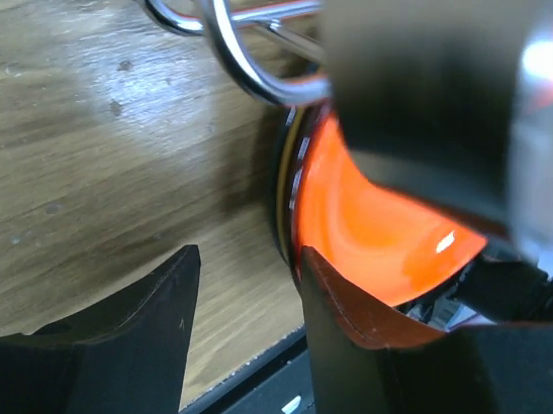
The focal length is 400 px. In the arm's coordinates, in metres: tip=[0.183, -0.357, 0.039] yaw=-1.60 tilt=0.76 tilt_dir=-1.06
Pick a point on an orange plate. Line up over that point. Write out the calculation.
Orange plate: at (387, 242)
Spot straight below the gripper: (212, 228)
Gap right in the picture ≈ 0.082 m
Gap up in the picture ≈ -0.026 m
Picture right, in the arm's axes = (cos(yaw), sin(yaw)) = (cos(-1.60), sin(-1.60)) = (-0.029, -1.000)
Picture up, in the arm's axes = (-sin(yaw), cos(yaw)) = (1.000, -0.029)
Move = gap right × picture right + gap up × picture up = 0.082 × (-0.029, -1.000) + (-0.026) × (1.000, -0.029) = (-0.028, -0.081) m
Target = tip + move = (0.183, -0.357) + (-0.028, -0.081) = (0.155, -0.438) m
Distance to move = √((-0.028)² + (-0.081)²) = 0.086 m
Lined up before the move (within 0.02 m)? 0.086 ≥ 0.02, so no
